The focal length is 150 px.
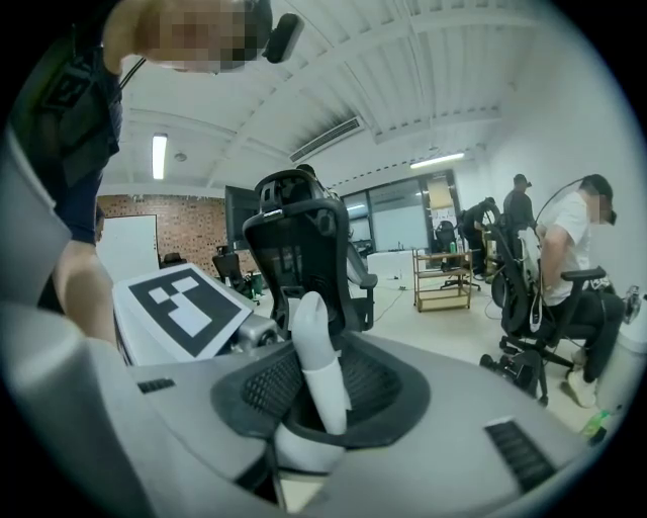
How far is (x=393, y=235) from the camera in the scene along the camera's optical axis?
3976mm

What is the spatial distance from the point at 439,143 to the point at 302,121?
286.8 cm

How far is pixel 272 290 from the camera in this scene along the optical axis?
2.501ft

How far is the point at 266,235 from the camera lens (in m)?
0.655

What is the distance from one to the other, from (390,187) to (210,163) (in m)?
4.392

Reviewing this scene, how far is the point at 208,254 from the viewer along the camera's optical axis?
9.744 feet

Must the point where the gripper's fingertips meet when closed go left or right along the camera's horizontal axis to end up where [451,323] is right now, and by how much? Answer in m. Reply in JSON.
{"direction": "right", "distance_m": 1.370}

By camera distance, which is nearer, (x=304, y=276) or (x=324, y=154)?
(x=304, y=276)

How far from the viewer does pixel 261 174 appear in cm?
325.1

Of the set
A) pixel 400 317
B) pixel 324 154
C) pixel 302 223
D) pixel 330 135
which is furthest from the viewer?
pixel 324 154

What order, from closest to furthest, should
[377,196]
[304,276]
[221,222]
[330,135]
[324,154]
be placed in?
[304,276], [330,135], [324,154], [221,222], [377,196]

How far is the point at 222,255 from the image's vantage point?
84.25 inches

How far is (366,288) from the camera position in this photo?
74.8 cm

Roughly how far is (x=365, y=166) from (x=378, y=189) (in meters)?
0.840

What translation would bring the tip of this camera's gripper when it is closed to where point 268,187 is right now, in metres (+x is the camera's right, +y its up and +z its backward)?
(-0.197, 0.317, -0.424)

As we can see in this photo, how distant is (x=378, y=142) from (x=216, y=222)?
384.7 centimetres

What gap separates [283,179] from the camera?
1.814ft

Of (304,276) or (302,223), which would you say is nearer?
(302,223)

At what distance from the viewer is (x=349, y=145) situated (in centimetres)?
229.4

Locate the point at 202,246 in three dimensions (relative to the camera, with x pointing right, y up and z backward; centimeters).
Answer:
(-264.4, 24.4, -286.5)

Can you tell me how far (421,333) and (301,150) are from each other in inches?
122.40

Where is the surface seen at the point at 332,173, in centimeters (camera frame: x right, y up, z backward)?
(25.9, 220.2, -369.9)

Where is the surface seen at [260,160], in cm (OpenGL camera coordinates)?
(-127.6, 200.2, -270.8)

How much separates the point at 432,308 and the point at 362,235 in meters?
3.082

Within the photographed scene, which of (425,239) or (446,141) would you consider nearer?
(446,141)

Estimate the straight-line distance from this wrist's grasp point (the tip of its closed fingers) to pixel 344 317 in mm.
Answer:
574

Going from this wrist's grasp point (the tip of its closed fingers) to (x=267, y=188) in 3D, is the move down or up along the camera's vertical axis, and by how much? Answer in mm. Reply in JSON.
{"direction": "up", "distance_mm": 314}
